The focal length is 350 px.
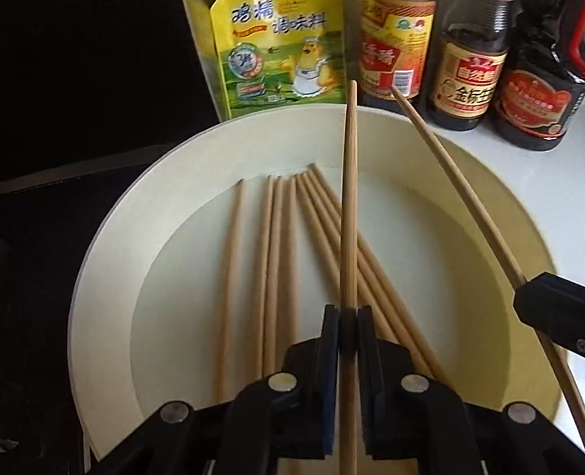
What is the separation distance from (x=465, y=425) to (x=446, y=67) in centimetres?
30.0

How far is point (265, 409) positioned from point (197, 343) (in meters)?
0.161

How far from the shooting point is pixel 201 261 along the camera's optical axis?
0.247 metres

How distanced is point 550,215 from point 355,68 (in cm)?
24.2

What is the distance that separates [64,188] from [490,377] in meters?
0.456

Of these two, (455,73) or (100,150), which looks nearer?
(455,73)

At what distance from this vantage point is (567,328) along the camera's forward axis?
0.091 m

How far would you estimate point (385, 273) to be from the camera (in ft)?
0.738

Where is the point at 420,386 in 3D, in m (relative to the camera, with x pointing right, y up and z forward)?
(0.029, -0.036, 0.073)

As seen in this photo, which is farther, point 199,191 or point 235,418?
point 199,191

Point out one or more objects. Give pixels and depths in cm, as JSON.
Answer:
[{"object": "yellow seasoning pouch", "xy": [280, 31], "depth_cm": 29.0}, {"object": "white plate", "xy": [122, 246], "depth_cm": 22.1}]

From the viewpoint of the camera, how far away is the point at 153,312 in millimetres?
232

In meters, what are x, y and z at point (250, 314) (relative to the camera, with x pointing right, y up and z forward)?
(-0.028, -0.050, 0.222)

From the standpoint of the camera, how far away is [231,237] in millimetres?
250

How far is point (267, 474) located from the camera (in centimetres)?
5.4

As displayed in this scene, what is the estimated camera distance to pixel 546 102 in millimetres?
239

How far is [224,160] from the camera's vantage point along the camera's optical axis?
255 millimetres

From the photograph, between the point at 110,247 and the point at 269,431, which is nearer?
the point at 269,431
